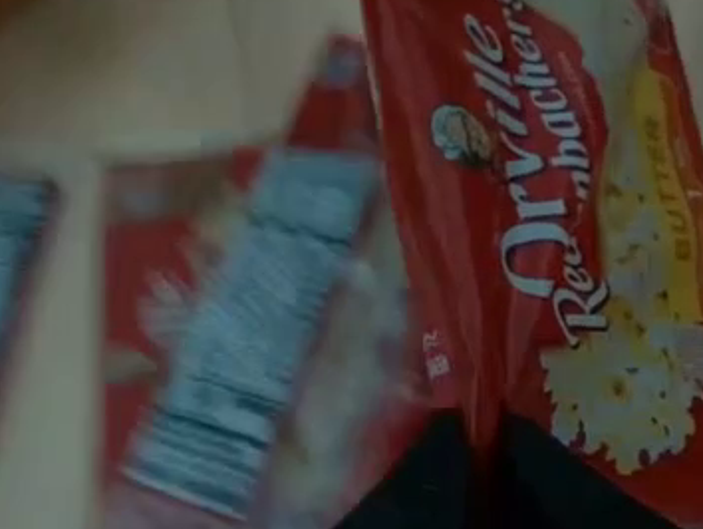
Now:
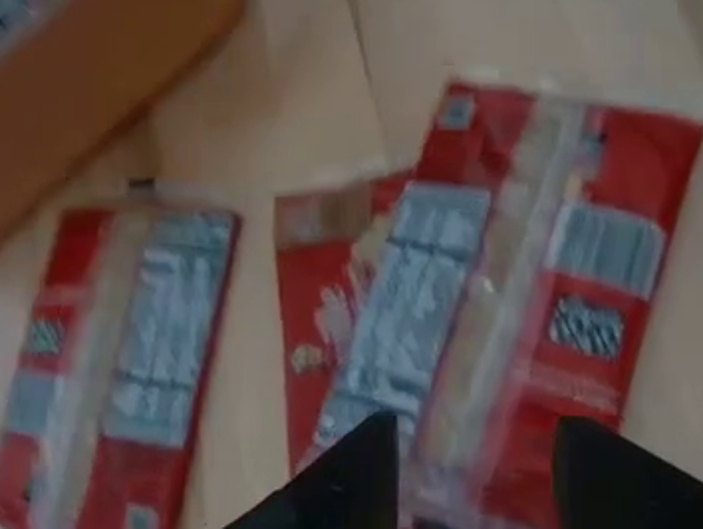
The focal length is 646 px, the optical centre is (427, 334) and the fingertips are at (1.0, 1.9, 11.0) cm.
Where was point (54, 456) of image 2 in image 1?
out of view
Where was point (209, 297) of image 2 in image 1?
[7, 286]
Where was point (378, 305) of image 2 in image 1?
[223, 296]
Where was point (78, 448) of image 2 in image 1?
out of view
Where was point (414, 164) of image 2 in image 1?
[282, 133]
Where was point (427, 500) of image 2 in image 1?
out of view
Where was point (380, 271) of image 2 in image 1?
[229, 255]
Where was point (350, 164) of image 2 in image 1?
[207, 130]
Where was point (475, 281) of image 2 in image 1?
[353, 269]
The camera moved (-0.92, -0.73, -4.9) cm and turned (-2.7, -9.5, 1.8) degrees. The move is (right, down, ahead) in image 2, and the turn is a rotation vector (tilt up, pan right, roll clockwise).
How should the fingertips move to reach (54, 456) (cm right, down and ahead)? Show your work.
Match in image 1: out of view, so can't triangulate
Estimated depth ~ 28.6 cm
Right of the camera ~ -16.7 cm
Down from the camera ~ 5.4 cm
From the fingertips = (right, down, depth) - fingertips = (-16.7, 5.4, 28.6) - (1.0, 1.9, 11.0) = (-17.7, 3.5, 17.6) cm
Would the fingertips close on that exact spot? no
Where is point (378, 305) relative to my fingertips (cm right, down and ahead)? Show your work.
Match in image 1: (223, 296)
Lens distortion: small
Without the rotation = (223, 296) rotated by (2.7, 9.5, -1.8) degrees = (334, 272)
Disparity in x = 334 - 378 = -44 px
Pixels from centre = 334 - 427 = -93 px
Depth = (focal length * move right - pixels from centre * move ahead) / disparity = (646 * (-0.92) - (-93) * (-4.9)) / (-44) = (-594.32 - 455.7) / (-44) = -1050.02 / (-44) = 23.9 cm
Right of the camera = (x - centre x) * depth / focal length = (378 - 427) * 23.9 / 646 = -1.8 cm
Down from the camera = (y - centre y) * depth / focal length = (305 - 334) * 23.9 / 646 = -1.1 cm
From the fingertips = (right, down, depth) - fingertips = (-1.8, -1.1, 23.9) - (1.0, 1.9, 11.0) = (-2.8, -3.0, 12.9) cm
Would the fingertips close on that exact spot? no
